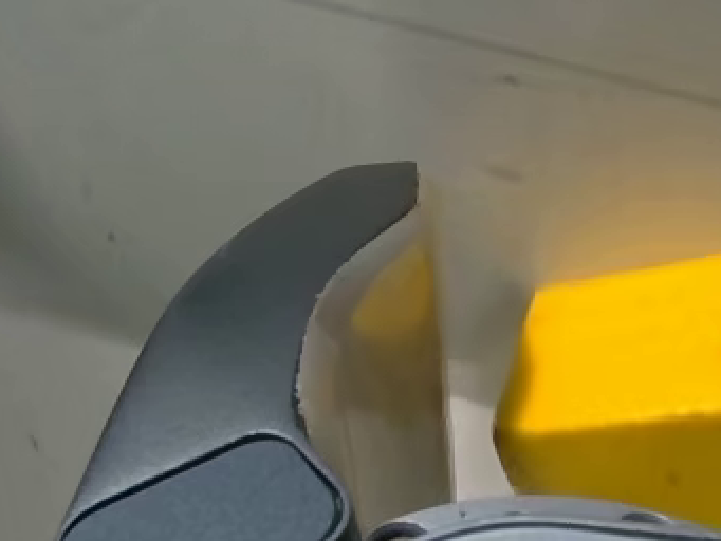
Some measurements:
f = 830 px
I want to know how far the spot at 288,474 is from the camera.
=> 7.1 centimeters
What's the depth of the spot at 305,491 in this frame?
=> 7.0 centimeters
Let me know the depth of the spot at 626,379.
=> 11.8 centimeters
Estimate depth: the spot at 633,70.
=> 12.1 centimeters
the spot at 56,129 further than 9.1 centimeters from cam
=> yes
